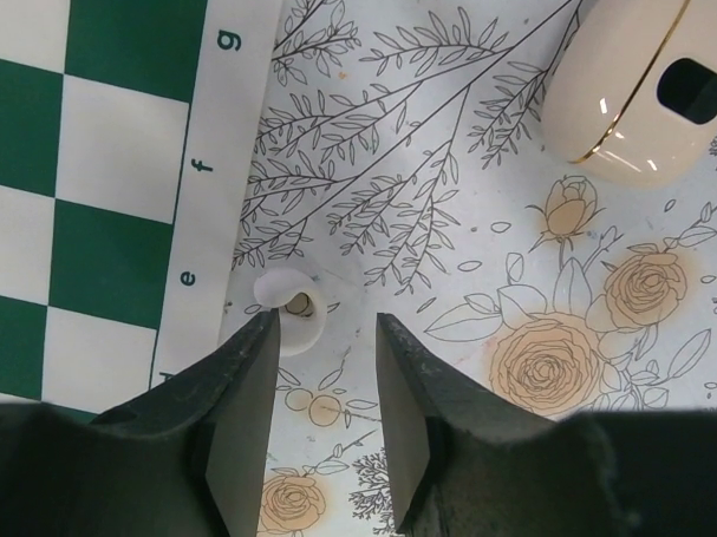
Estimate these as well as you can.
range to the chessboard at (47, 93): 15cm
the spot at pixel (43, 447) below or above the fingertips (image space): below
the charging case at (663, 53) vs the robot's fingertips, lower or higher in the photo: higher
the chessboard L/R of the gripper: left
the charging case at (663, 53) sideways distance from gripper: right: 8cm
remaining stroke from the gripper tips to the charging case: 4cm
